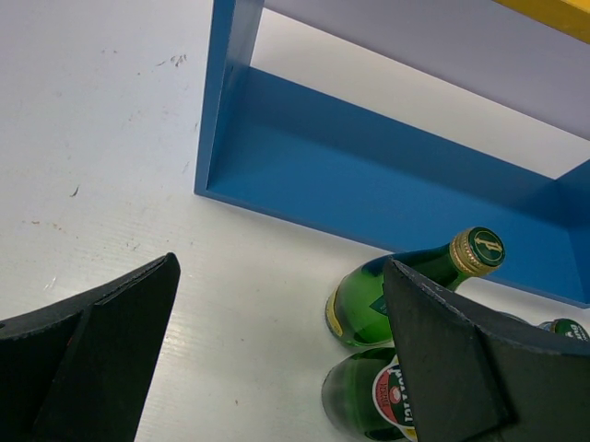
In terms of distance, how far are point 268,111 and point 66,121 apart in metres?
0.218

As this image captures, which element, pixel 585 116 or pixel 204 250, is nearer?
pixel 204 250

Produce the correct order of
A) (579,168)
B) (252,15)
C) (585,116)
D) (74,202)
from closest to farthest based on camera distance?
(252,15)
(74,202)
(579,168)
(585,116)

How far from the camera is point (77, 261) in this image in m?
0.311

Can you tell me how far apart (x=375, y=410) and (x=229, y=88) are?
0.866 ft

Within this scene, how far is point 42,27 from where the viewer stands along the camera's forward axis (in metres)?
0.410

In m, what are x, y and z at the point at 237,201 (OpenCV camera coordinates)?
(-0.058, -0.023, 0.374)

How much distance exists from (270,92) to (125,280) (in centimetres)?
39.0

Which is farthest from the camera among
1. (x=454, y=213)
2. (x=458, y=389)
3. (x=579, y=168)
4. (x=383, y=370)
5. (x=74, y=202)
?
(x=579, y=168)

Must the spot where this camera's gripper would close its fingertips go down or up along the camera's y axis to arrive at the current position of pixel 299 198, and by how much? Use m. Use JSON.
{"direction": "up", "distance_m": 0.045}

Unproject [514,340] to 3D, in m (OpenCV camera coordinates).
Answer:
(0.043, 0.023, 0.069)

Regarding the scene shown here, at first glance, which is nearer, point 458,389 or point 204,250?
point 458,389

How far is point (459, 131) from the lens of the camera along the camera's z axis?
54.1 cm

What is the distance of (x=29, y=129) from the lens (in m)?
0.351

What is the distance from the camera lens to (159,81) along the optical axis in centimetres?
42.2

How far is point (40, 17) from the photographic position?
1.361 ft

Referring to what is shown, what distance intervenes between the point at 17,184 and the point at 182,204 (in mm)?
146

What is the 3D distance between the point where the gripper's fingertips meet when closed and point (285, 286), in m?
0.212

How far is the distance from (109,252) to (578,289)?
1.816ft

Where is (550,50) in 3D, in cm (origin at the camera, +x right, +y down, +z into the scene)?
(38.2, -25.7, 53.0)

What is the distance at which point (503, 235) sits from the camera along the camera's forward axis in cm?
46.5

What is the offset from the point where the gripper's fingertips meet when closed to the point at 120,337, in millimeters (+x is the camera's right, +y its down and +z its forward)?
(-43, 15, -48)

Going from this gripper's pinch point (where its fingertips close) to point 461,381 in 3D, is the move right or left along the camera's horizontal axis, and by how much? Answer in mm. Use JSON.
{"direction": "right", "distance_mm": 44}

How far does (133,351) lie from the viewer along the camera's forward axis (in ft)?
0.358

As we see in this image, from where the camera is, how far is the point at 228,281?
34.2 centimetres

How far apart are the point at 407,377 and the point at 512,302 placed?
390mm

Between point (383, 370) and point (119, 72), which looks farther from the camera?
point (119, 72)
